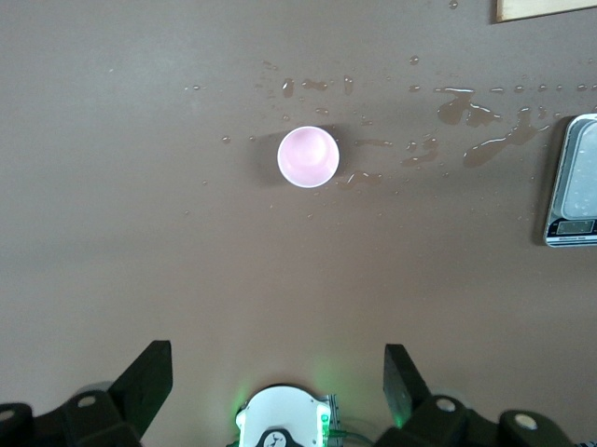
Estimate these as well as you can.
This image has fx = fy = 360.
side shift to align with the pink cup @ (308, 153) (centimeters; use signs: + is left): -1.9
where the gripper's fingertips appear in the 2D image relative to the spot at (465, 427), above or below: above
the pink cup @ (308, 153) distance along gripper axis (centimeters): 34.4
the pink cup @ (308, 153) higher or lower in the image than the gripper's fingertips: higher
